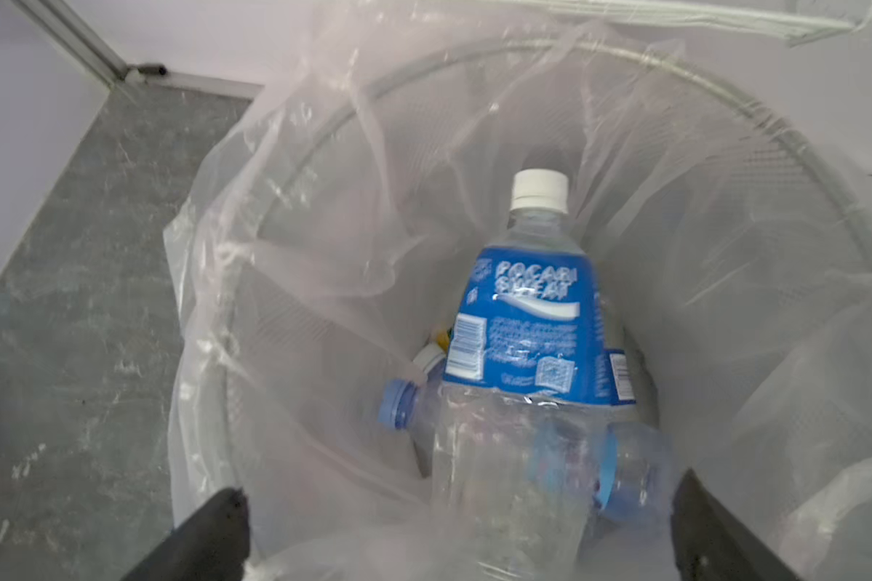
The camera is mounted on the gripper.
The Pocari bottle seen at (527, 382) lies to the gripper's right.
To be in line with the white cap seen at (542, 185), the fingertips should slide 48 millimeters right.
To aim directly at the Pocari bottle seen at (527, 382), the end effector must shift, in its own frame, down.
